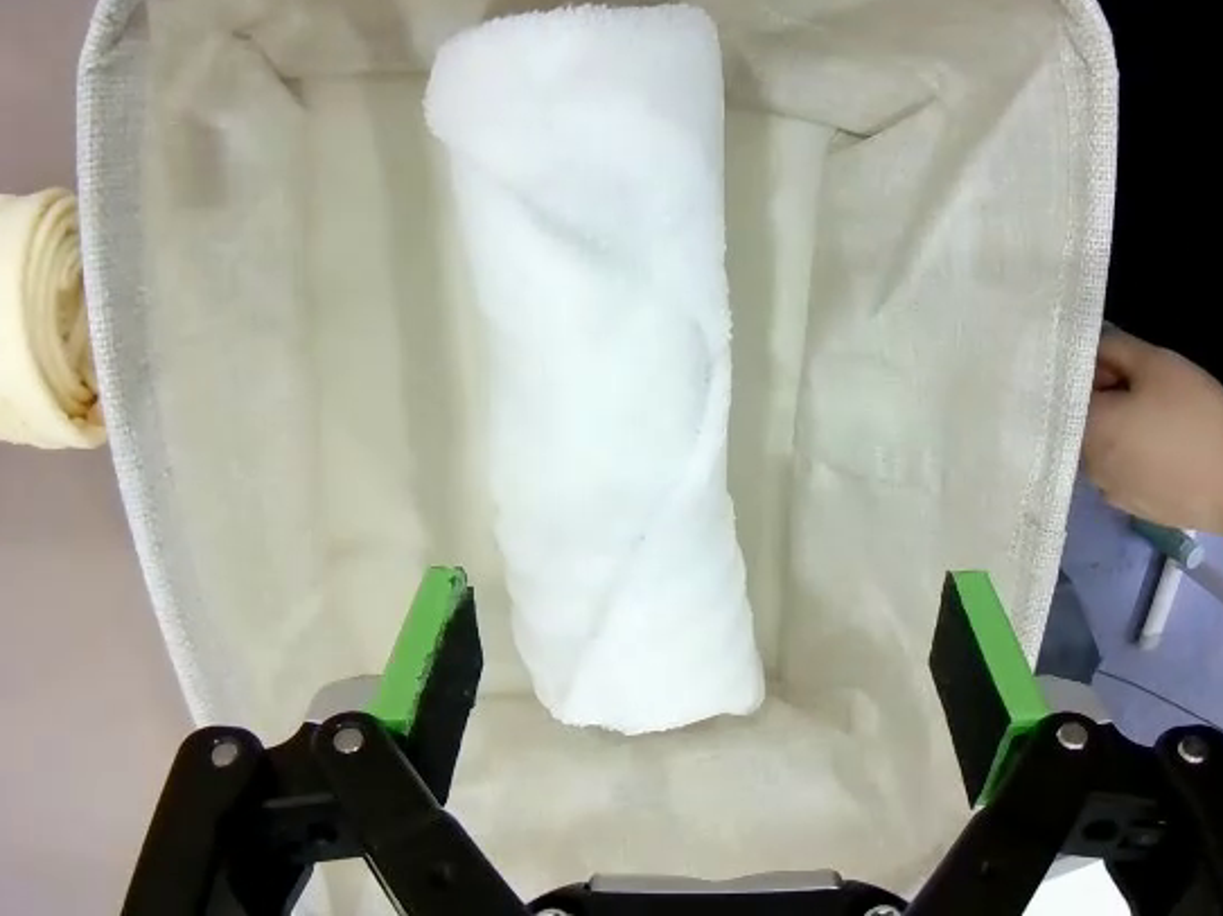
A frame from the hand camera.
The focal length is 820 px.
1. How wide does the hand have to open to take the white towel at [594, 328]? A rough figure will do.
about 6cm
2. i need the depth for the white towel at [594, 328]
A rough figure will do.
about 19cm
